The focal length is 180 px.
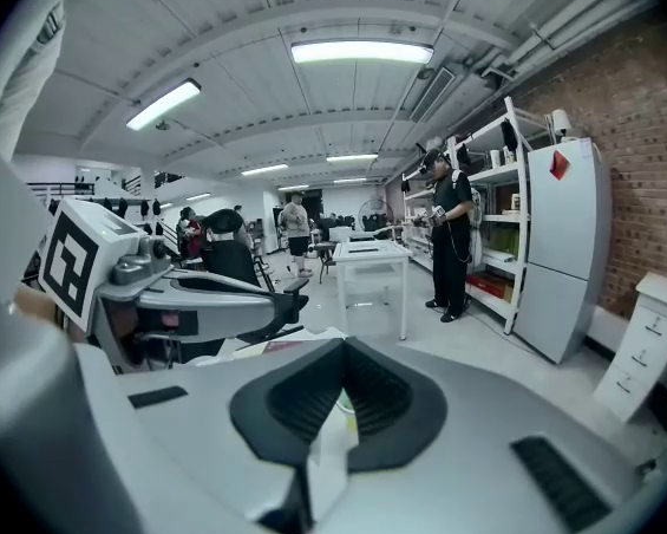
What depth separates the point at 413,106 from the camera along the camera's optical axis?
207.4 cm

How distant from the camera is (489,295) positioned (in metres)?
1.500

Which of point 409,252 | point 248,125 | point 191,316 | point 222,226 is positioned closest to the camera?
point 191,316

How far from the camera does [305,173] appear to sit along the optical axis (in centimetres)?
452.0

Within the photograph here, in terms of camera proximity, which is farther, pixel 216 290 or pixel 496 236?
pixel 496 236

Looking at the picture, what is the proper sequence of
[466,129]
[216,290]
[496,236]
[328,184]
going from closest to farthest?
1. [216,290]
2. [496,236]
3. [466,129]
4. [328,184]

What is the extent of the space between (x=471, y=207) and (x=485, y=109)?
1.734 metres

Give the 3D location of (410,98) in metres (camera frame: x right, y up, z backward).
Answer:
(1.128, 2.519, -1.874)

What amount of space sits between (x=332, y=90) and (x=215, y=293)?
2916 millimetres

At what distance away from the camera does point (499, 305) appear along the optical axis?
1304 millimetres

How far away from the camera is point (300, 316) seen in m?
2.094

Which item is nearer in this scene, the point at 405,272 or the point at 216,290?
the point at 216,290

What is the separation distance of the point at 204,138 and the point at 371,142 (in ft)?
11.519

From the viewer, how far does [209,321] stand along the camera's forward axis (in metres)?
0.115

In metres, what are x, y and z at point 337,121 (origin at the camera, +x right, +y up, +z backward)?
(0.028, 2.359, -2.364)

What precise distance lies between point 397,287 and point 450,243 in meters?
1.212

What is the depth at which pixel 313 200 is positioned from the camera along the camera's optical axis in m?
4.808

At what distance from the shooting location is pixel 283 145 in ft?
11.345

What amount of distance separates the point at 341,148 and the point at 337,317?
4.027m

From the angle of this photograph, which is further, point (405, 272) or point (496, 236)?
point (496, 236)

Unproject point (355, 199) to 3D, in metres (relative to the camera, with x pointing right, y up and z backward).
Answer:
(0.629, 1.928, -4.808)

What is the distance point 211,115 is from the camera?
189.3cm

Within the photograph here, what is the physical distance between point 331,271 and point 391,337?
2262 millimetres
